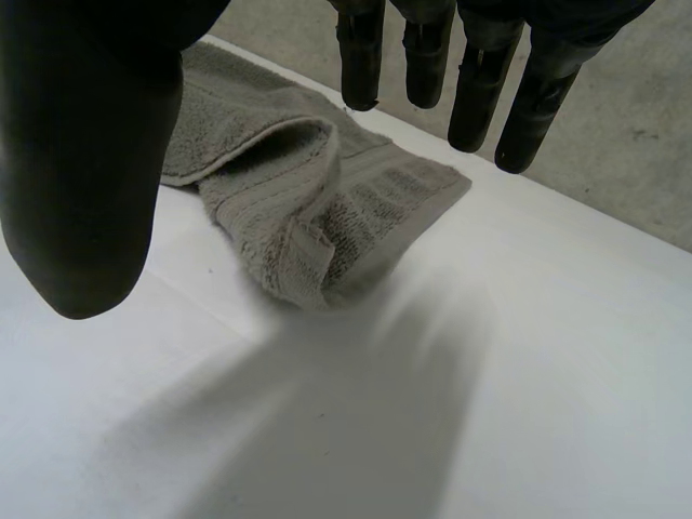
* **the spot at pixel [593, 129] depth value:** 558 millimetres
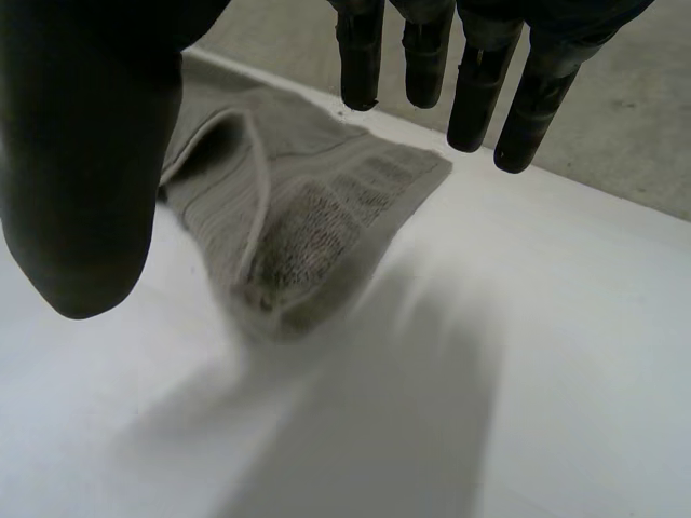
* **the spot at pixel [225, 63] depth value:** 712 millimetres
